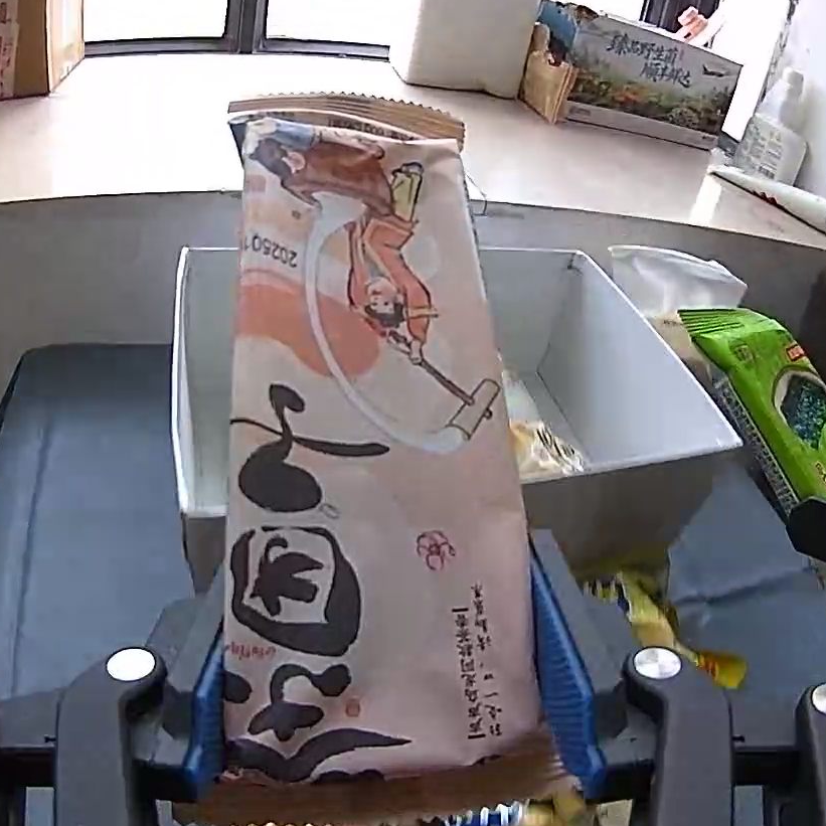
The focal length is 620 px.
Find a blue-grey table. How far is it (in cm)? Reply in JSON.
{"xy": [86, 494], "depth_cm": 35.2}
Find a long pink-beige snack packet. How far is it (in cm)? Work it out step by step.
Pixel: (377, 444)
Edge pixels: (228, 446), (510, 438)
Size in the image = √((510 − 228)² + (446 − 438)²) = 282 px
Real size ≈ 4.7 cm
Depth = focal length × real size ÷ size in the image = 620 × 4.7 ÷ 282 = 10.3 cm
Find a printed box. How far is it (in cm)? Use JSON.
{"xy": [649, 71], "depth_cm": 71.7}
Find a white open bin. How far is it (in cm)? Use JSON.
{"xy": [619, 373], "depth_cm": 40.7}
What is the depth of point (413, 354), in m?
0.11
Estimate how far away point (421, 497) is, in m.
0.10
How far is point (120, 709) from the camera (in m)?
0.07
